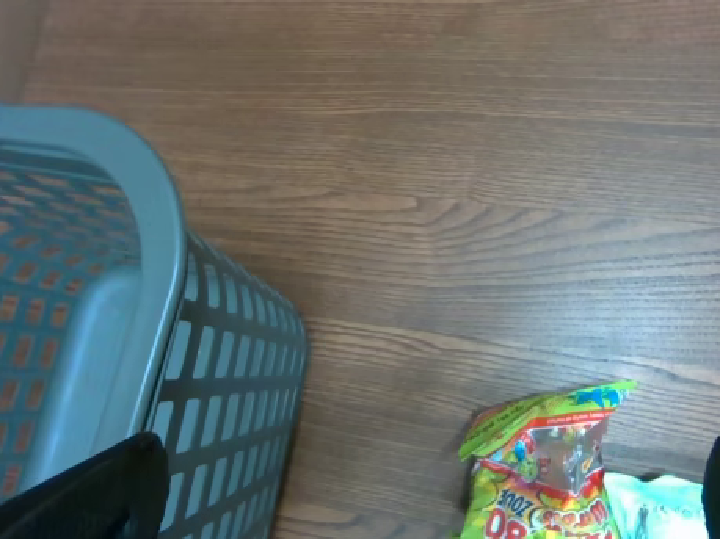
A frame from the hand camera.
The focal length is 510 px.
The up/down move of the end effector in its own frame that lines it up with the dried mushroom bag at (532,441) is 0.20 metres down.
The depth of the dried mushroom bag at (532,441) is 0.38 metres.
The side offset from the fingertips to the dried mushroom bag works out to 0.08 metres right.
